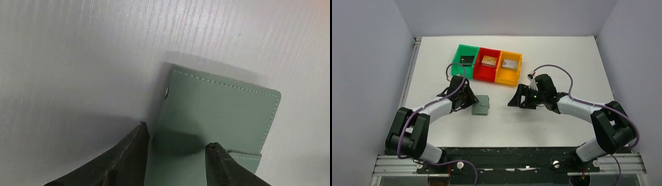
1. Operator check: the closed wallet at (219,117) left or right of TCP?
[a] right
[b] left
a
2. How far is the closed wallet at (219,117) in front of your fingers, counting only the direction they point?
0.017 m
